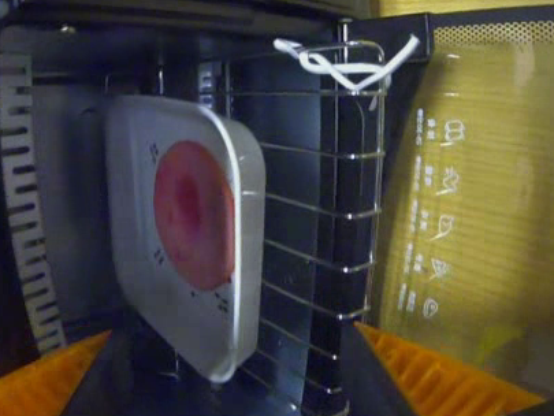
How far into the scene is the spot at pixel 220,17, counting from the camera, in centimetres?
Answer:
Approx. 13.6 cm.
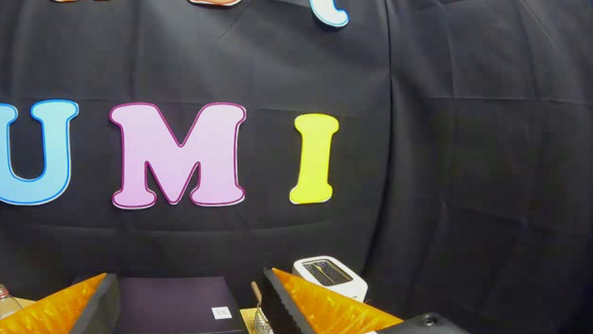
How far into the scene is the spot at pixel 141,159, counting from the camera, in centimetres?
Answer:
Approx. 68.1 cm.
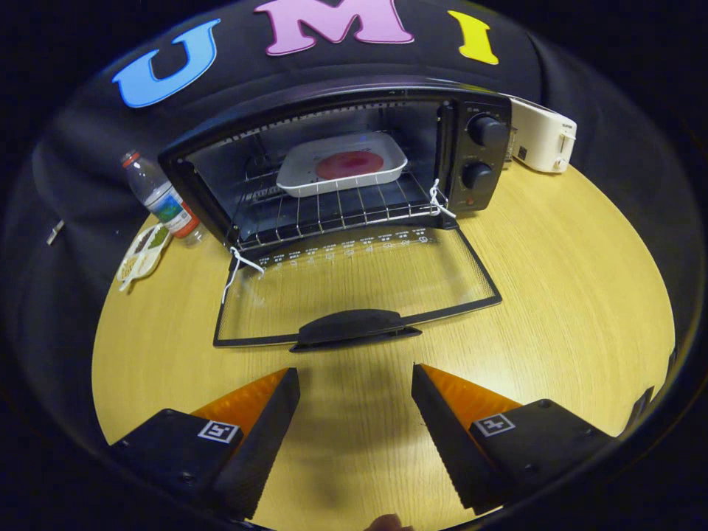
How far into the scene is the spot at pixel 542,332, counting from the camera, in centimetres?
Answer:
Approx. 17.6 cm.
